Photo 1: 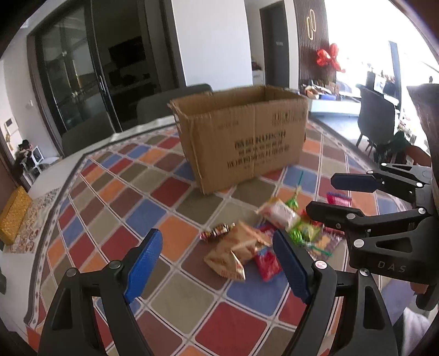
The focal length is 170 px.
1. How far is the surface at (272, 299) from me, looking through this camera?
I'd say 6.6 inches.
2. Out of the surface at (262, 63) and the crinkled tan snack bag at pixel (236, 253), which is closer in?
The crinkled tan snack bag at pixel (236, 253) is closest.
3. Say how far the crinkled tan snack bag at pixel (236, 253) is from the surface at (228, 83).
Just about 58.4 inches.
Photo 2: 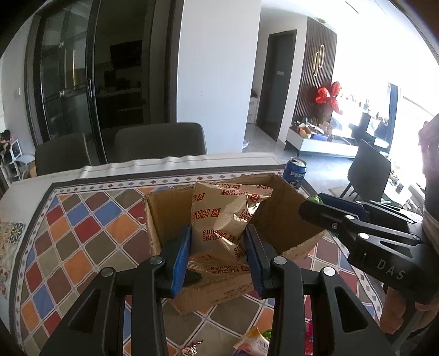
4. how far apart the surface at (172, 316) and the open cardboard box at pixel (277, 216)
~10.6 inches
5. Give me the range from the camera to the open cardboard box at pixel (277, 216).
Approximately 12.4 inches.
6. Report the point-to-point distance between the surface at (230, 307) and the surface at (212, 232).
Looks like 8.8 inches.
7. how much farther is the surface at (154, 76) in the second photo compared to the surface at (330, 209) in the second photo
About 40.2 inches.
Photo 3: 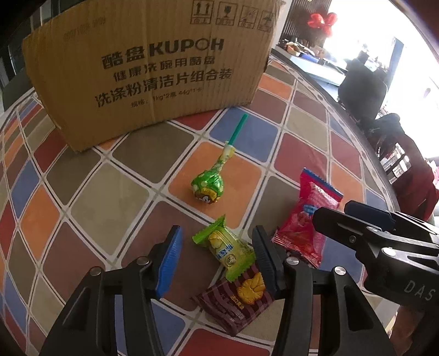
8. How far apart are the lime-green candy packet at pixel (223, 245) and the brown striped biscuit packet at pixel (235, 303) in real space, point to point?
About 1.8 inches.
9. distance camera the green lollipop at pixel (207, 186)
I'd say 4.8 inches.
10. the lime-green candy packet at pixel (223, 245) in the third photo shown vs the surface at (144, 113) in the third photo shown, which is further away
It would be the surface at (144, 113) in the third photo shown.
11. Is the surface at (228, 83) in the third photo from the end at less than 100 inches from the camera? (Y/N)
Y.
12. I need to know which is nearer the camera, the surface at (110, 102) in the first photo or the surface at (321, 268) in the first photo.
That would be the surface at (321, 268) in the first photo.
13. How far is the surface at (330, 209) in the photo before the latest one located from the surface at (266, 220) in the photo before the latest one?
Roughly 9.8 inches.
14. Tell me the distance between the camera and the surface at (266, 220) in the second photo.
13.7 inches.
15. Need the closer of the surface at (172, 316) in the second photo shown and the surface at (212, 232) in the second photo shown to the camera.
The surface at (212, 232) in the second photo shown is closer.
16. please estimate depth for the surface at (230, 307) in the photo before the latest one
The depth is 9.2 inches.
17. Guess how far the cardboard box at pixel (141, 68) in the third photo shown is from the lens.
Somewhere near 4.0 inches.
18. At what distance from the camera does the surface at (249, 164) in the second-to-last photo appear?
Around 24.3 inches.
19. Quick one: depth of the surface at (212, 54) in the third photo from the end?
That's 42.3 inches.
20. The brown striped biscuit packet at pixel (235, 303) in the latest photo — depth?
About 3.8 inches.
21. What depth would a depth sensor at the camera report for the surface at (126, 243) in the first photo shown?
Roughly 9.9 inches from the viewpoint.
